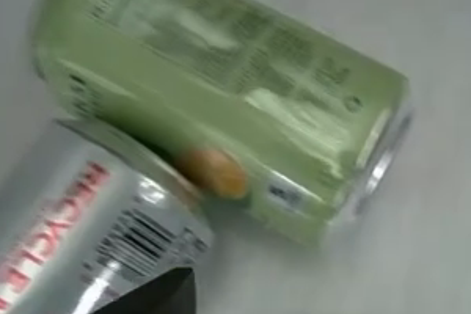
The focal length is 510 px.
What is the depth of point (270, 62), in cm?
14.5
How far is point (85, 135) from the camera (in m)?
0.14
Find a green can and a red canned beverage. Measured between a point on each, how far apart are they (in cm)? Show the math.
Green can: pixel (261, 105), depth ≈ 14.2 cm
Red canned beverage: pixel (91, 223), depth ≈ 13.1 cm
Difference in the image plane ≈ 5.4 cm
Depth difference = 14.2 - 13.1 = 1.1 cm
Total distance = √(difference in the image plane² + depth difference²) = √(5.4² + 1.1²) = 5.5 cm
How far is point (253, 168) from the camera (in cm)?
14.5
